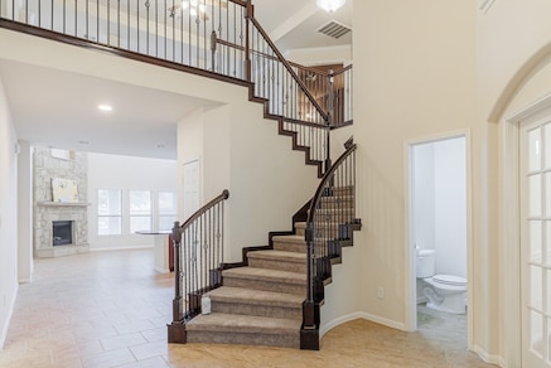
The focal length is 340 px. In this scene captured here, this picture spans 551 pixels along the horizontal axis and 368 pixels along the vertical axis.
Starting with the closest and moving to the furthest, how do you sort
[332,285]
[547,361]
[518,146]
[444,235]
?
[547,361] < [518,146] < [332,285] < [444,235]

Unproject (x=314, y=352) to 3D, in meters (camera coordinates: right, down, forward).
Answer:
(0.37, 1.59, 3.08)

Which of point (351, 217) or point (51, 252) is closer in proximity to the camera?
point (351, 217)

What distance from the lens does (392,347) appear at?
3166mm

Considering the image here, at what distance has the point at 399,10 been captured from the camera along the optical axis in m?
3.89

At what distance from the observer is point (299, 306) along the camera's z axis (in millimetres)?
3421

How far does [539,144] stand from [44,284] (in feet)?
24.7

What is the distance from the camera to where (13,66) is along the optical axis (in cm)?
334

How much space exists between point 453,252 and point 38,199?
11056 mm

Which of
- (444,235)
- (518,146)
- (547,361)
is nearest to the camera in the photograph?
(547,361)

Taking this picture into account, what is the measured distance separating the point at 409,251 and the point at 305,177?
212 cm

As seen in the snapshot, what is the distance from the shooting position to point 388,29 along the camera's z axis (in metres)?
4.00

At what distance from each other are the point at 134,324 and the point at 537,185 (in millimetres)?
4265

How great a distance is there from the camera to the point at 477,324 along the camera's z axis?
303 centimetres

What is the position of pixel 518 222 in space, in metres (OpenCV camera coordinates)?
(1.96, 0.32, 2.68)

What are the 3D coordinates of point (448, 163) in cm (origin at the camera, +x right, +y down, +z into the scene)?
(254, -29, 500)

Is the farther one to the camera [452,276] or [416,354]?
[452,276]

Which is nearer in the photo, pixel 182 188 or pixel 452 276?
pixel 452 276

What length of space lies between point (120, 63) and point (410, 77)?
10.1 feet

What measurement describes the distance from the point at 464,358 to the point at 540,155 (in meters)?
1.83

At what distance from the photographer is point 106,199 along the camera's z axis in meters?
12.0

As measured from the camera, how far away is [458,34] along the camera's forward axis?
332 centimetres

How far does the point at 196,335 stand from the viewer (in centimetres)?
337
